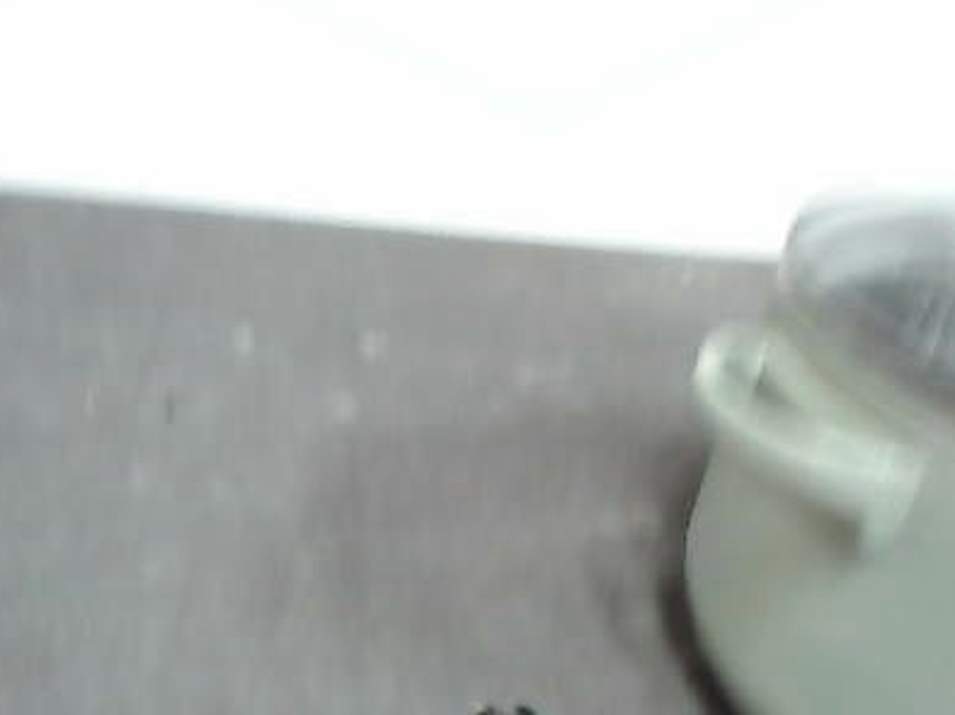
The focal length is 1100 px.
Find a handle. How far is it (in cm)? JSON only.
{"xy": [808, 430], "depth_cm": 29.5}
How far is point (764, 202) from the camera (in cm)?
78.8
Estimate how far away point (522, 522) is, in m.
0.458
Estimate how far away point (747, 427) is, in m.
0.278
